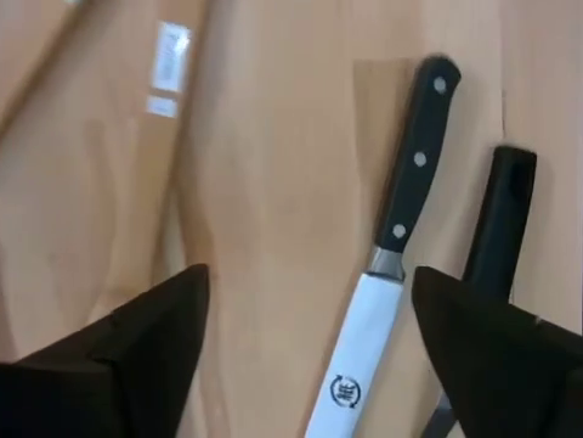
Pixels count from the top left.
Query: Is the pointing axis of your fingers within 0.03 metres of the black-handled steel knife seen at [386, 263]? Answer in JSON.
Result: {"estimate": false}
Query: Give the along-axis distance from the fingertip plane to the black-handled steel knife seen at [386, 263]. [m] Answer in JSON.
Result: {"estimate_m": 0.086}
